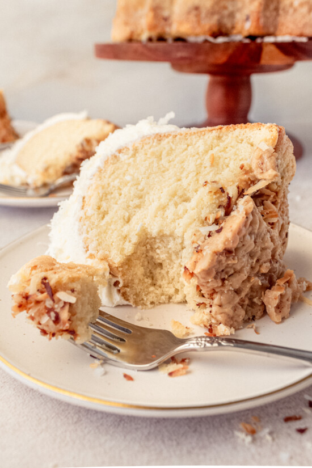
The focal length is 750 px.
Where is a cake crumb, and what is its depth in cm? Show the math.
Position in the image: (175, 367)
Opposite edges: (160, 370), (188, 363)
Apparent span = √((188 - 160)² + (370 - 363)²) = 29 px
Real span ≈ 1.3 cm
Distance from the camera = focal length · real span / apparent span = 750 · 1.3 / 29 = 33.6 cm
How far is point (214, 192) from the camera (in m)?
0.390
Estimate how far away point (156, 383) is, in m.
0.326
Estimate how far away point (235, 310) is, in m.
0.369
